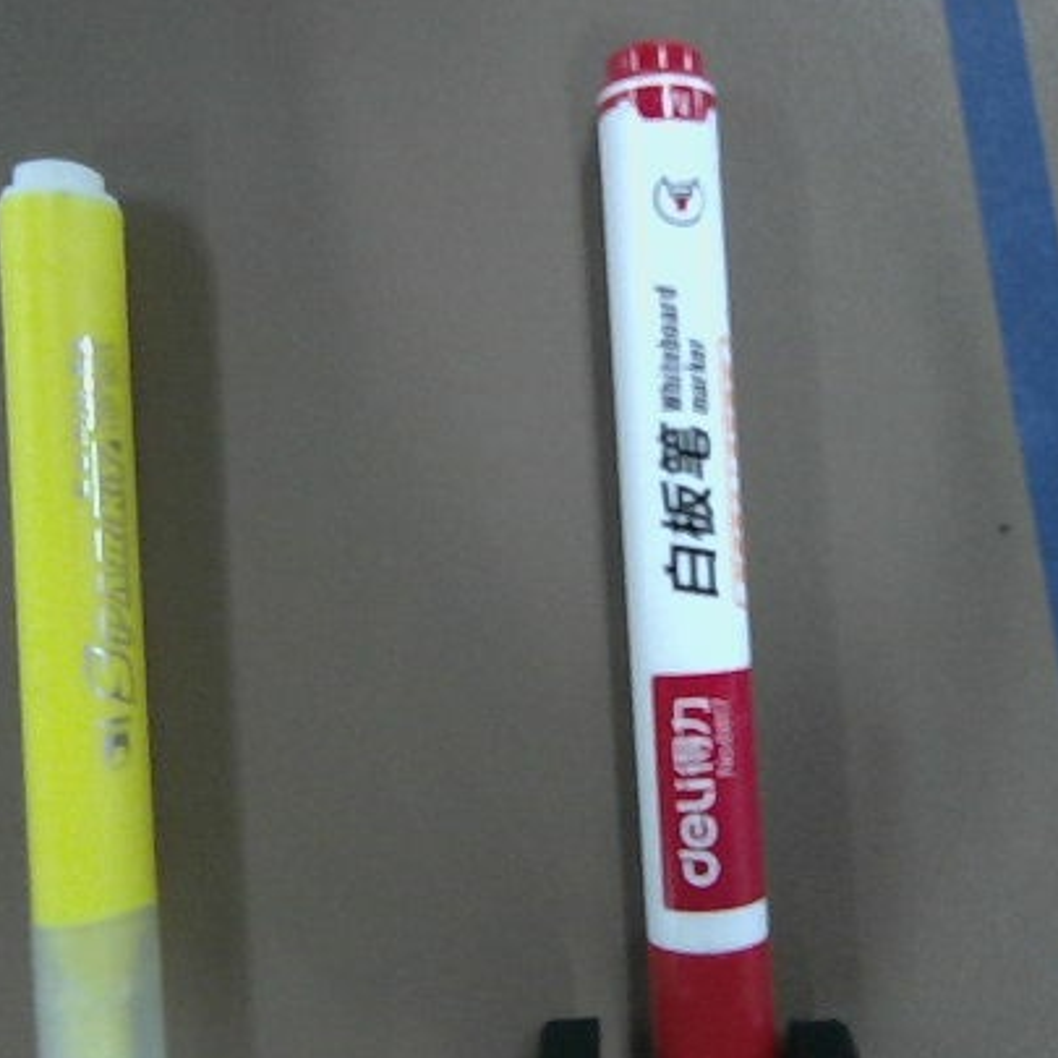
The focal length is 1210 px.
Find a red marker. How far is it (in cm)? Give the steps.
Pixel: (662, 189)
Edges: (625, 557), (743, 550)
Apparent span = sqrt((743 - 625)**2 + (557 - 550)**2) = 118 px
Actual span ~ 1.5 cm
Depth = focal length * actual span / apparent span = 1210 * 1.5 / 118 = 15.4 cm
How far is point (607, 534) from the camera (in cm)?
16.4
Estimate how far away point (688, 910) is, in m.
0.14
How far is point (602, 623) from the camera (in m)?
0.16
